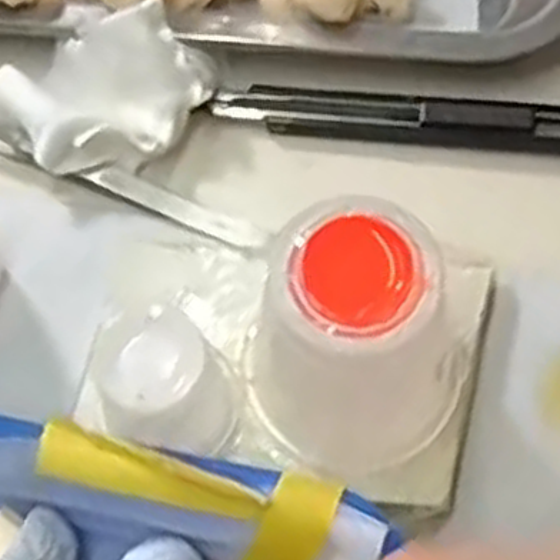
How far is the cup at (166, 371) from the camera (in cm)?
26.2
